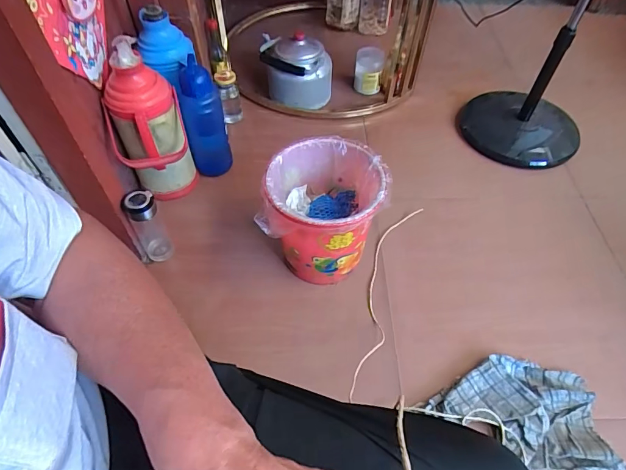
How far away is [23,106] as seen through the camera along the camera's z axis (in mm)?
667

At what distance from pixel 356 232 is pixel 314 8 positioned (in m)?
1.354

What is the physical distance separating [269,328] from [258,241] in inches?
9.36

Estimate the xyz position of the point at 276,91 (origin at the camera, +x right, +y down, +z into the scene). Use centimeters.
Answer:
(-11.9, -46.8, 135.8)

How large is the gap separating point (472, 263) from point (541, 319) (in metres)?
0.198

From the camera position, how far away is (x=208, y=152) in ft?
3.673

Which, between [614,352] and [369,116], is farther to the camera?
[369,116]

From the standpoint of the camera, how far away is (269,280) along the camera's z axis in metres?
0.975

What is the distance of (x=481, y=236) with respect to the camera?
1065 millimetres

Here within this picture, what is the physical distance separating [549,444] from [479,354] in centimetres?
20.3

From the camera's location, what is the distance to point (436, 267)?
1.013 metres

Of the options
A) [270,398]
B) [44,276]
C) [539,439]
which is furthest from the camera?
[539,439]

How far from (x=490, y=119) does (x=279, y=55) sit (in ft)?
2.290

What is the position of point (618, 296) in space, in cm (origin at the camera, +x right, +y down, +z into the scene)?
(72.1, 14.6, 94.8)

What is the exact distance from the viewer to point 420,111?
1.403 meters

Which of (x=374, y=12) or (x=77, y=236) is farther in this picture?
(x=374, y=12)

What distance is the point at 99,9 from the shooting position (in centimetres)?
91.1

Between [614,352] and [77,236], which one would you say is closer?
[77,236]

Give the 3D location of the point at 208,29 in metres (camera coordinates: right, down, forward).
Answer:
(-0.296, -0.584, 1.190)

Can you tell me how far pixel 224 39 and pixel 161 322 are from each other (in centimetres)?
131.4

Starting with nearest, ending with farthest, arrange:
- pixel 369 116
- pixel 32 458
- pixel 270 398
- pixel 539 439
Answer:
pixel 32 458, pixel 270 398, pixel 539 439, pixel 369 116

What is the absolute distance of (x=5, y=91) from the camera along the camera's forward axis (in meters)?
0.645

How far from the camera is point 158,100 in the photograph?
921mm
